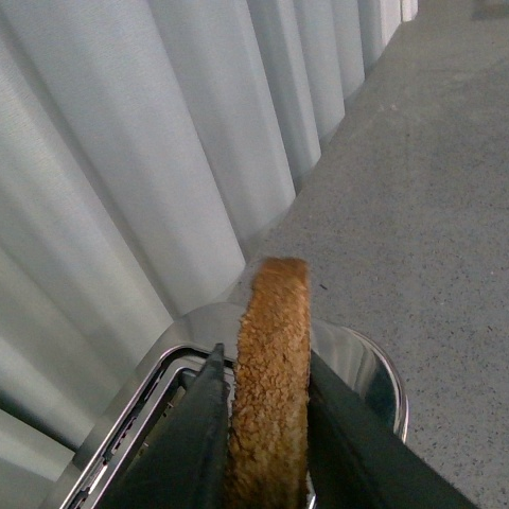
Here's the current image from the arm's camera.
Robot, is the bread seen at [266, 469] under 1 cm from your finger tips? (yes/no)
no
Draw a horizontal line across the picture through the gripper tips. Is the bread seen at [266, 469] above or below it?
below
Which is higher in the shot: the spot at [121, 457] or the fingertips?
the fingertips
